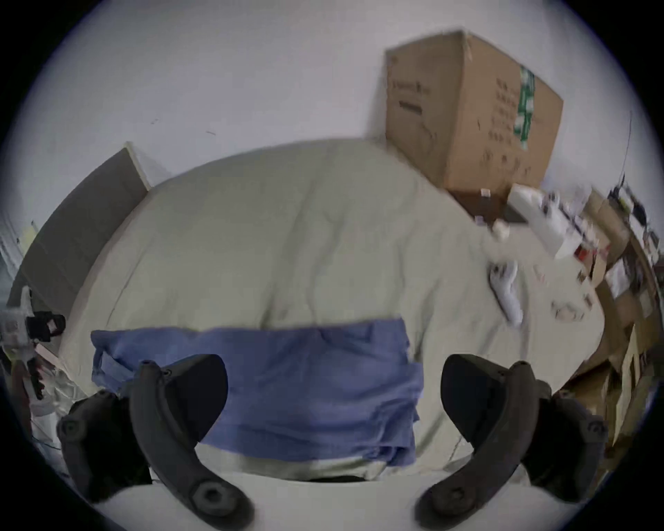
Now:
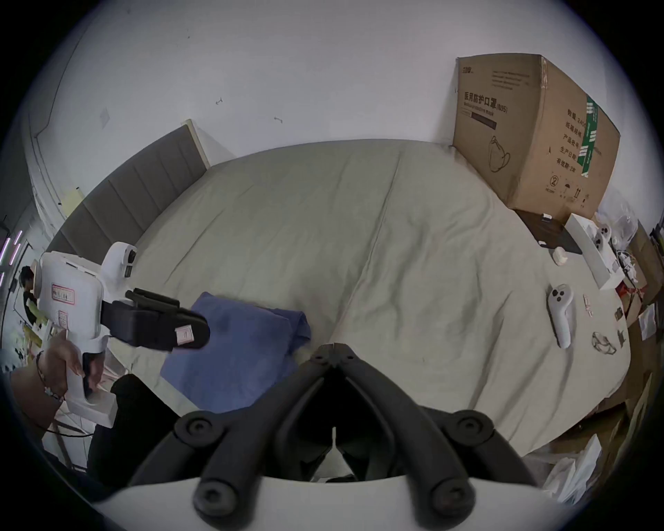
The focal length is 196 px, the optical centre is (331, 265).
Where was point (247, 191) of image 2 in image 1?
[180, 210]
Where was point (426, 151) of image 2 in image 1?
[356, 146]
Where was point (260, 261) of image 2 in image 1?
[188, 279]
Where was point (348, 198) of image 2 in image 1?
[270, 204]
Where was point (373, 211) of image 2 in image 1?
[292, 214]
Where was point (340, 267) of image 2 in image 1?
[257, 275]
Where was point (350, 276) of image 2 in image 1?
[266, 282]
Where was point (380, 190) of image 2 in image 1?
[302, 191]
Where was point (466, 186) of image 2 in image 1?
[393, 175]
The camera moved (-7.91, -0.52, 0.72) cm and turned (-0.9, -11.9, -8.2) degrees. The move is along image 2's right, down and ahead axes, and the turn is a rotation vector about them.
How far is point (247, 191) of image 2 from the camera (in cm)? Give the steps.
Same point in image 1: (180, 210)
Lens distortion: too large to triangulate
Estimated depth ≈ 62.7 cm
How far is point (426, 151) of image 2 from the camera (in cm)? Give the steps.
Same point in image 1: (356, 146)
Lens distortion: too large to triangulate
Estimated depth ≈ 69.7 cm
